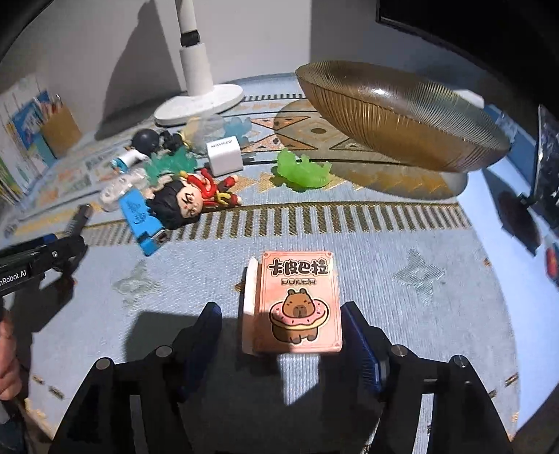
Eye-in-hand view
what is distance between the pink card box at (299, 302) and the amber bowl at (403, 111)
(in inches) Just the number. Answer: 13.9
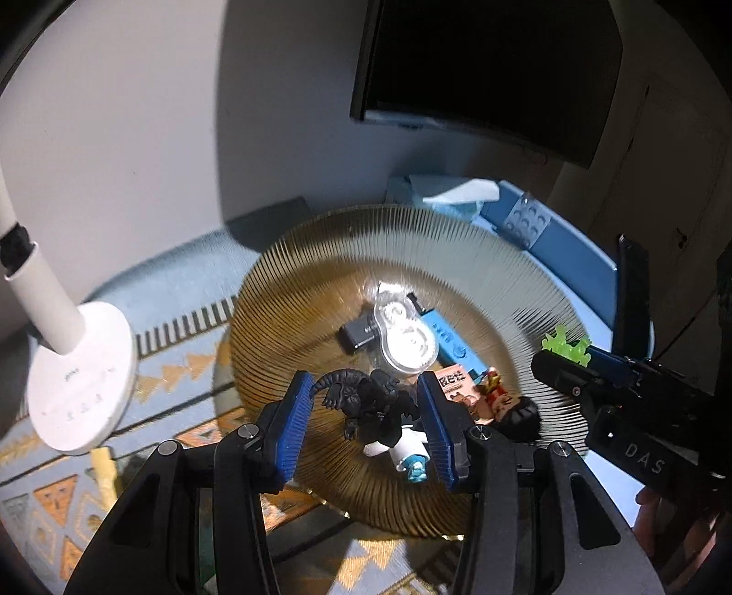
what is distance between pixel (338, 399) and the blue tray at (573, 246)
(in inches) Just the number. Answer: 16.5
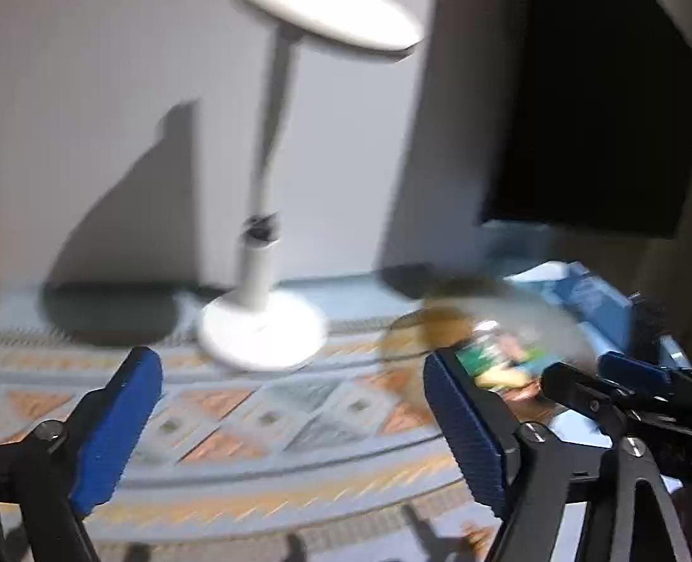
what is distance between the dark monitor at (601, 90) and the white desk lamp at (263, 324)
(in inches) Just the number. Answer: 25.1
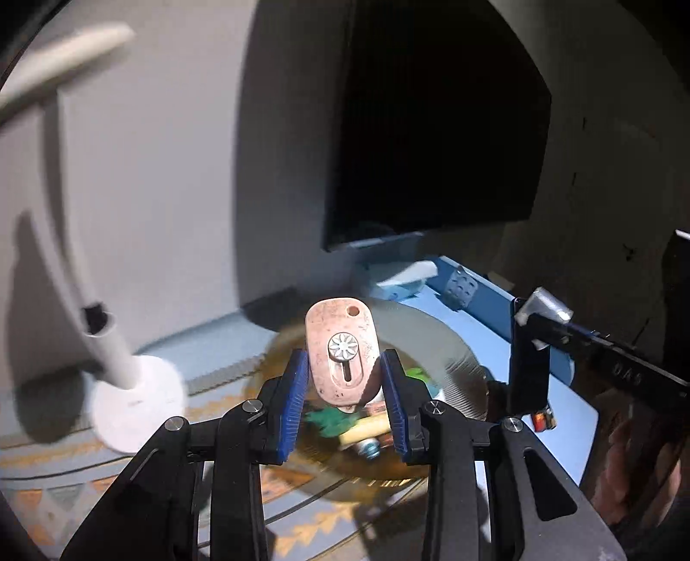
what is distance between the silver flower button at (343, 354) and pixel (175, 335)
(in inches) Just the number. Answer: 13.9
